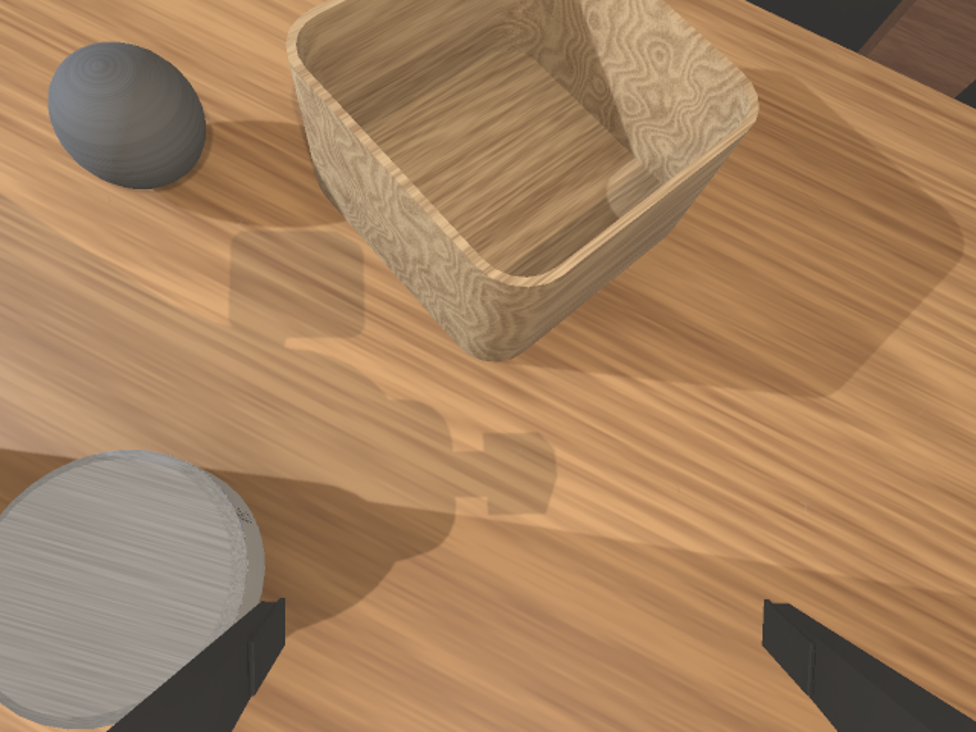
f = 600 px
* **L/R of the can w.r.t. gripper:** left
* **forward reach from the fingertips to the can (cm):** 8.0
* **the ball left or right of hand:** left
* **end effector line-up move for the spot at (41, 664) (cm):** 14.0 to the left, 4.7 down
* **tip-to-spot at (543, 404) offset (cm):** 2.0 to the right, 2.0 up, 15.4 forward
